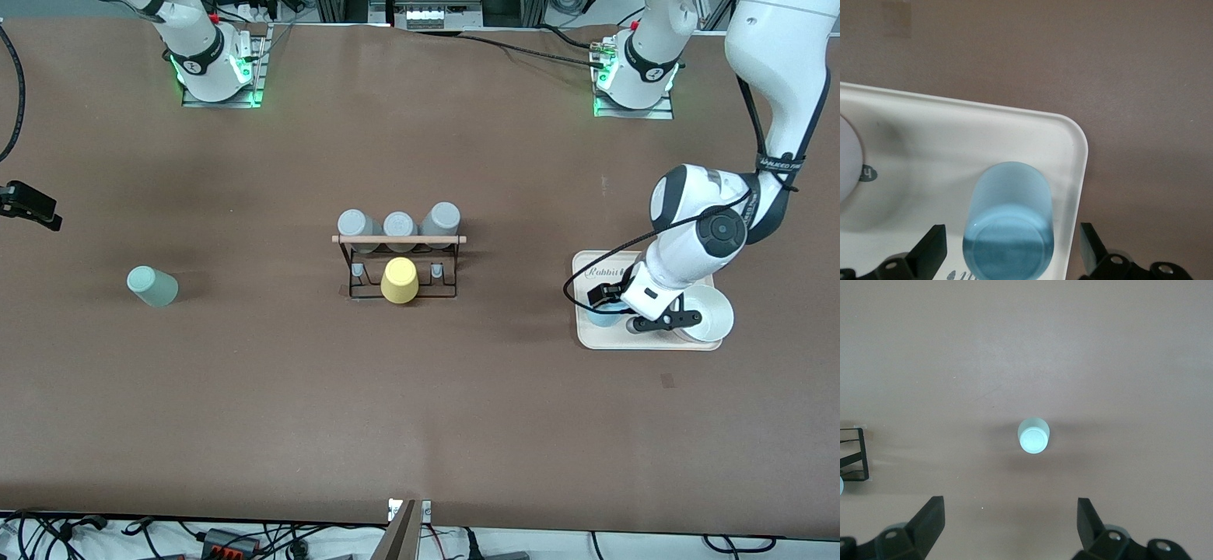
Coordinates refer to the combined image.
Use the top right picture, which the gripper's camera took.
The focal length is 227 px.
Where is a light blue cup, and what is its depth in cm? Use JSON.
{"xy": [1010, 224], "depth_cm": 12.9}
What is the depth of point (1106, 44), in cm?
20.6
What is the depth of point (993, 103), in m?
0.205
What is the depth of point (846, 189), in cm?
17.8
